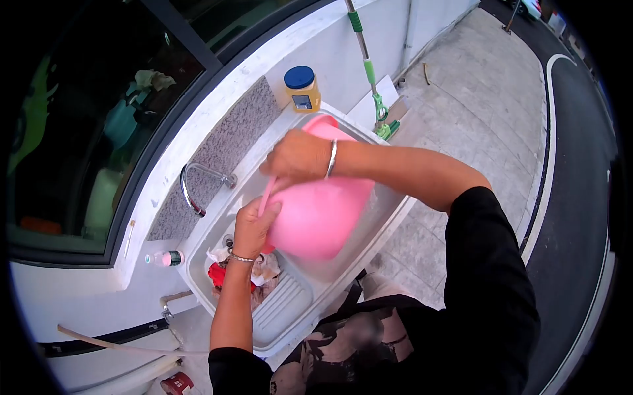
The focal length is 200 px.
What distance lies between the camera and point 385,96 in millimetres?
1205

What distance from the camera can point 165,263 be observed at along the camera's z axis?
558 millimetres

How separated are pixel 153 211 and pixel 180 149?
21.5 cm

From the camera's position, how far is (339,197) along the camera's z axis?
15.26 inches

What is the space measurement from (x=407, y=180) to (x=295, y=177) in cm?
15.5

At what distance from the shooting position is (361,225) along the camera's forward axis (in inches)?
28.34

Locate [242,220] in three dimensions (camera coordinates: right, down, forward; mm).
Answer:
(-120, 23, 317)

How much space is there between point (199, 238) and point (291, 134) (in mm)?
594

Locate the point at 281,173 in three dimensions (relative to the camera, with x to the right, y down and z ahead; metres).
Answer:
(-0.048, -0.046, 0.279)

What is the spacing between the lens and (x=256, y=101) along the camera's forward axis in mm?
515

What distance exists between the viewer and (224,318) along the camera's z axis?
28.6 centimetres

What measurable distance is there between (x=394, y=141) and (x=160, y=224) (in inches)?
54.36

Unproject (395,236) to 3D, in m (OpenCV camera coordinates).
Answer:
(0.552, 0.211, 1.327)

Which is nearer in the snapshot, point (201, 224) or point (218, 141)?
point (218, 141)

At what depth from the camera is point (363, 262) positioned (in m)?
0.552

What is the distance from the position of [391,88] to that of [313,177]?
1.327 meters

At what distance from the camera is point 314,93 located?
0.567 metres

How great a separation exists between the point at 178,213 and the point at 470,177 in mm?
716

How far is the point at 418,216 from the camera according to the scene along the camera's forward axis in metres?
1.387
